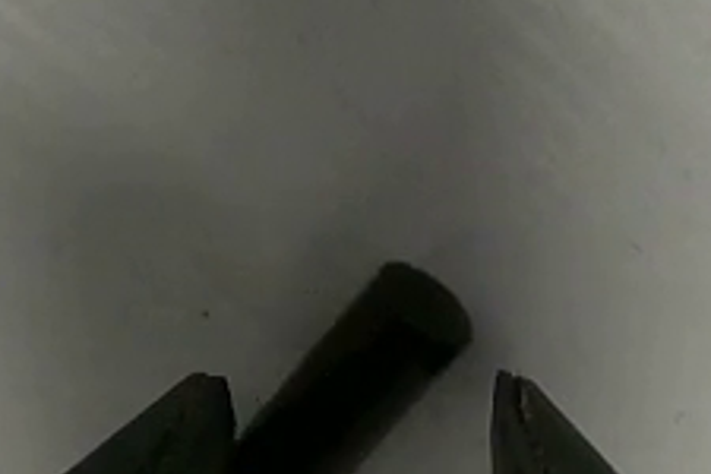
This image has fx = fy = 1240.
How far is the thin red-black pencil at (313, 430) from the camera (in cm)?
15.1
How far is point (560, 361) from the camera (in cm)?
15.1
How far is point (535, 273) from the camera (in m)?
0.145
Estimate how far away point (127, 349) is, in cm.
15.2
